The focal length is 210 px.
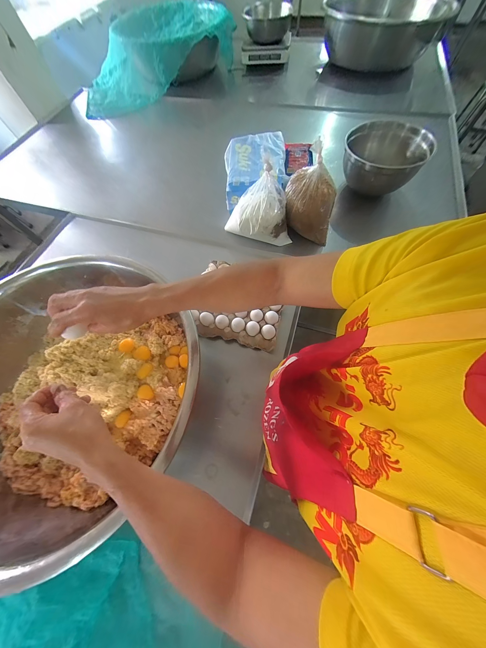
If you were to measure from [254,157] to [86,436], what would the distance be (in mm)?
1081

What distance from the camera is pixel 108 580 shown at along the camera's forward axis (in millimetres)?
434

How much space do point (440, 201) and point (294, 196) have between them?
0.827 metres

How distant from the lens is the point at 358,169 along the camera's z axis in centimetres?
81.4

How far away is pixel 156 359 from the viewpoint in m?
0.543

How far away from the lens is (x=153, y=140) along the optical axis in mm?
1257

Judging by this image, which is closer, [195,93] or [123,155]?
[123,155]

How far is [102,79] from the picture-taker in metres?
1.426

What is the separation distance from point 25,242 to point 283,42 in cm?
265.5

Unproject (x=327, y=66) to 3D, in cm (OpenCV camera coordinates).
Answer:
(71.1, -217.2, 177.3)

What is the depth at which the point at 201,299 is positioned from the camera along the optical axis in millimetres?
353

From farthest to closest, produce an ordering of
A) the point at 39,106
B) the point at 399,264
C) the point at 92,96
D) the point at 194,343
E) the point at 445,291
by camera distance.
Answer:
1. the point at 92,96
2. the point at 39,106
3. the point at 194,343
4. the point at 399,264
5. the point at 445,291

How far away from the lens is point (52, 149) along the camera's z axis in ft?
4.156

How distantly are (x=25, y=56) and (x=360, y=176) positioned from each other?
180.2cm

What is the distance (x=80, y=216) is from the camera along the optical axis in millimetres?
944

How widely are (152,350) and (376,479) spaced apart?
1.669ft

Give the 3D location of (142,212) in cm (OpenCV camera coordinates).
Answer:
(-42.3, -47.1, 88.6)

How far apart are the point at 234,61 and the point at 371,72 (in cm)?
95.1

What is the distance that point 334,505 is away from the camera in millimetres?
194

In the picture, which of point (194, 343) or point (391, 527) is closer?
point (391, 527)

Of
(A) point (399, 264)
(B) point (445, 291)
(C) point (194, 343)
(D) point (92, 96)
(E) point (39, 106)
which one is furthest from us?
(D) point (92, 96)

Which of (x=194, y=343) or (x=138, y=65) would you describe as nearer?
(x=194, y=343)

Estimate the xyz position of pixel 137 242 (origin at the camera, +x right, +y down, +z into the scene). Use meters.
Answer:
(-0.443, -0.341, 0.879)
